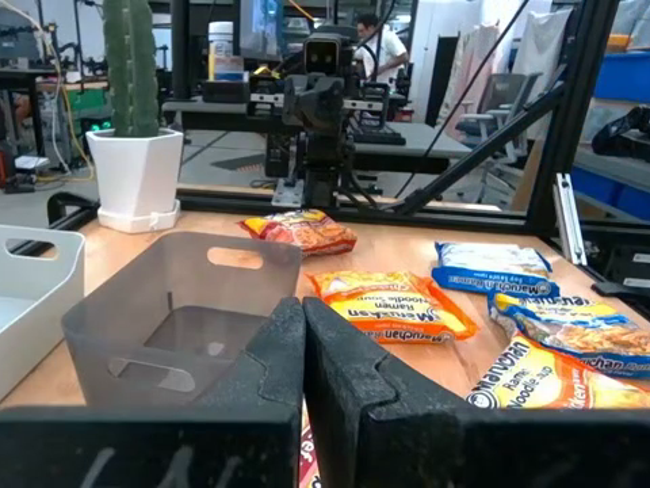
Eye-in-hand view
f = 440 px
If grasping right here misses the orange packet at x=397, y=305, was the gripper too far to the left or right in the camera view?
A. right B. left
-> B.
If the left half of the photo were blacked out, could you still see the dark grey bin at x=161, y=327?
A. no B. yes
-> A.
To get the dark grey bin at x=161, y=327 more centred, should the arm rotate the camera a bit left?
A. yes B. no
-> A.
